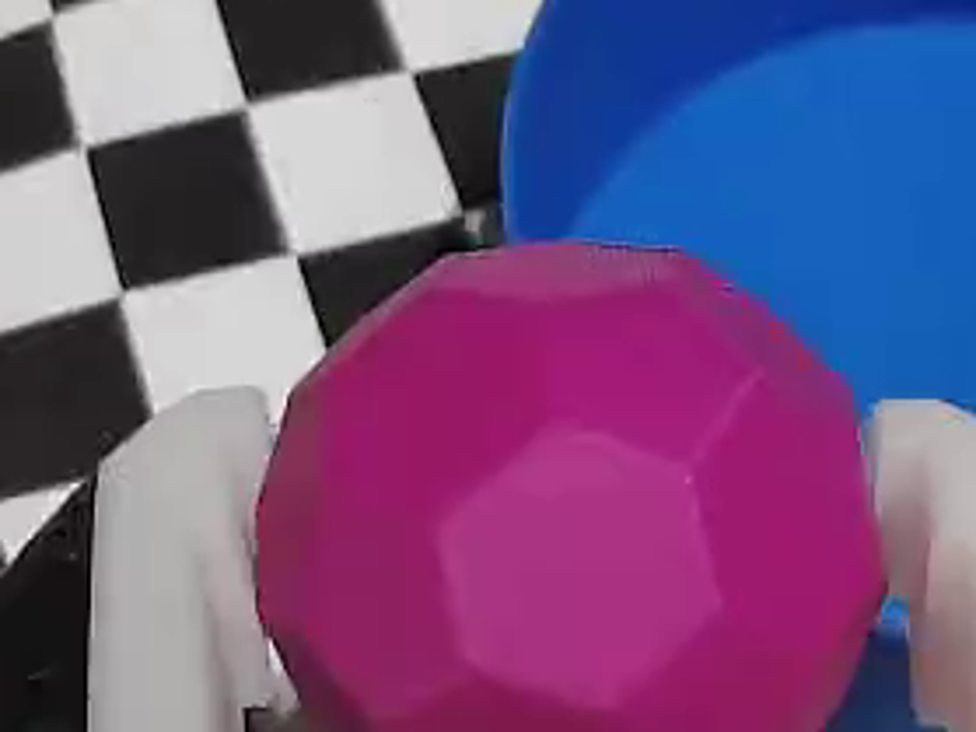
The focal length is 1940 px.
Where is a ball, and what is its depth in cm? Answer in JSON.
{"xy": [568, 534], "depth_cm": 10.0}
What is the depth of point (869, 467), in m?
0.117
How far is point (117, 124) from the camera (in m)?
0.216
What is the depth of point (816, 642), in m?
0.106
